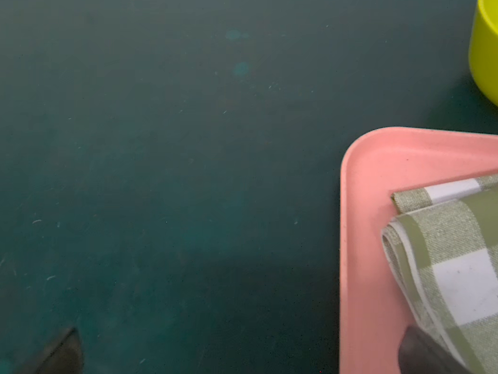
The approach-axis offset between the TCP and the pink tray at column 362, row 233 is 7.0 centimeters.
